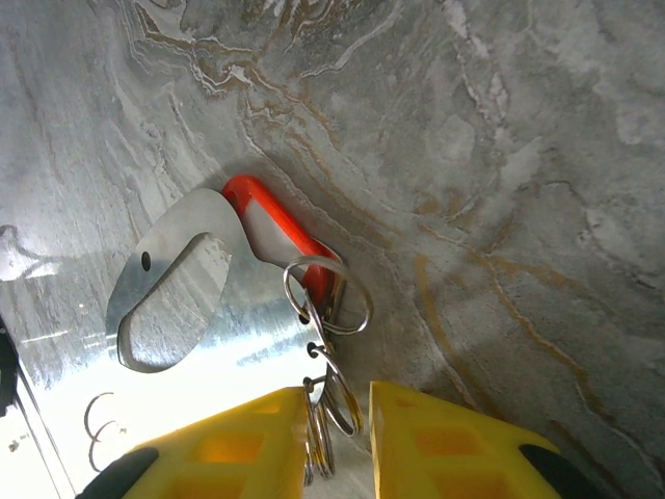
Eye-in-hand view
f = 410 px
depth from camera for the red key seen at (x=273, y=216)
A) 2.9 inches B) 4.4 inches
B)
Give me the range from the camera to pixel (x=16, y=251).
A) 11.1 inches B) 5.4 inches C) 1.3 inches D) 2.6 inches
A)
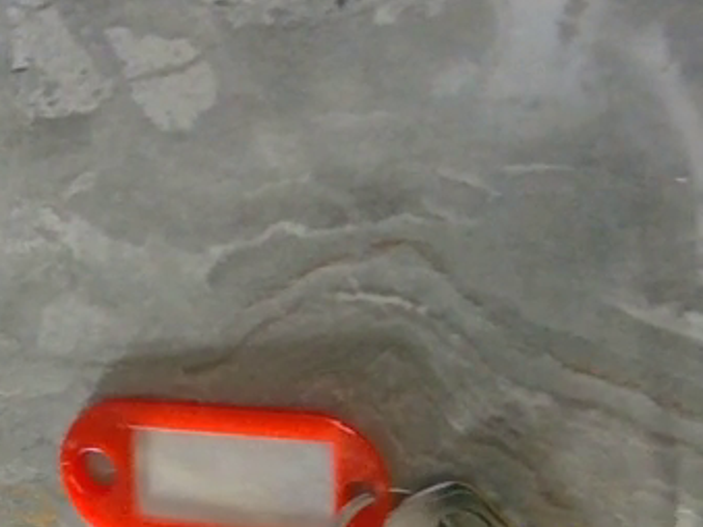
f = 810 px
depth from camera for pixel (x=79, y=472)
A) 8.6 inches B) 2.4 inches C) 16.2 inches D) 4.6 inches
D)
Give me the range from the camera to the red-tagged key seen at (x=222, y=482).
A) 12.0 inches B) 2.8 inches C) 7.4 inches D) 4.5 inches
D)
